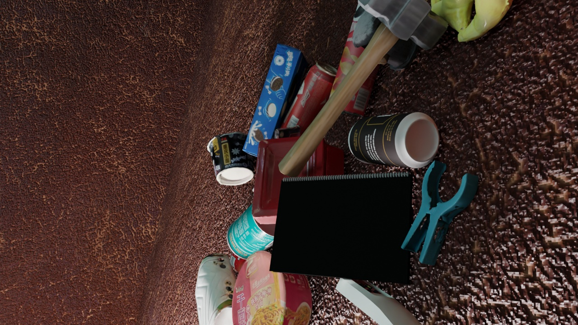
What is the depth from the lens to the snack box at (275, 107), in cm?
94.3
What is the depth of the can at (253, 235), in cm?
89.6
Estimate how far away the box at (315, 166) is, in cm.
75.2
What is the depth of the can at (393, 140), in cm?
57.9
